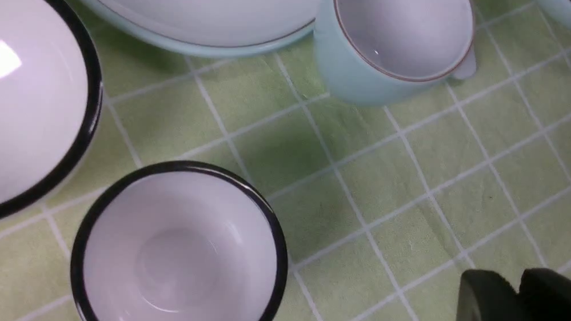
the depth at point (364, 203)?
approx. 29.4 cm
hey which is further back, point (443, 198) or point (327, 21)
point (443, 198)
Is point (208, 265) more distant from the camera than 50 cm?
no
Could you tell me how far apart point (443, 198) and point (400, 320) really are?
approx. 7.7 cm
